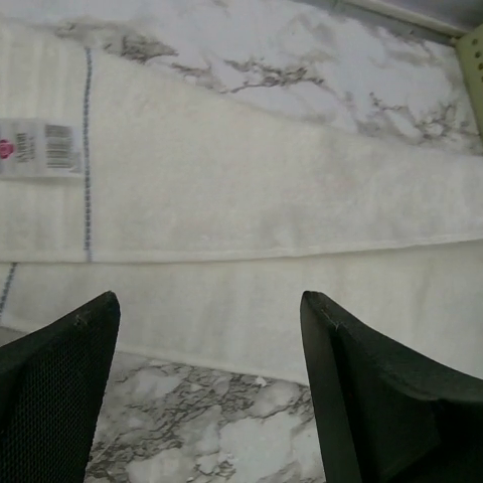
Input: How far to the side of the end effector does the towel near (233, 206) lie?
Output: 1.1 cm to the right
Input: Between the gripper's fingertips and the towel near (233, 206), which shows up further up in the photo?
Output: the towel near (233, 206)
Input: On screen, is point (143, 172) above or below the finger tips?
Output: above
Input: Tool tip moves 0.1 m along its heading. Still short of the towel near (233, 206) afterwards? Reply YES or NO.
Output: YES
